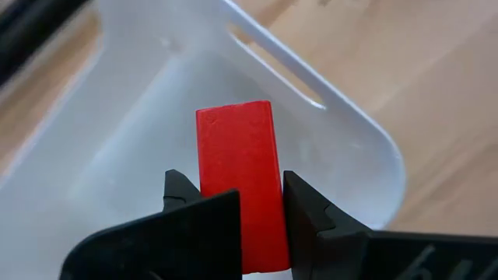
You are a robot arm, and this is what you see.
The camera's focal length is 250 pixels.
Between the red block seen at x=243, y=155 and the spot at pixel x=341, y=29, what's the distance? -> 4.5 inches
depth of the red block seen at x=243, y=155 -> 3.6 inches
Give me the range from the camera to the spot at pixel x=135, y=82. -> 6.6 inches
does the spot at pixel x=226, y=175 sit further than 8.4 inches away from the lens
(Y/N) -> N
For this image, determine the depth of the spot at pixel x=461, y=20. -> 6.0 inches
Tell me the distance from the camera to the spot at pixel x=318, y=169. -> 6.4 inches
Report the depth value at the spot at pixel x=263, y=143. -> 3.7 inches
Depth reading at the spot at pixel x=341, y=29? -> 6.2 inches
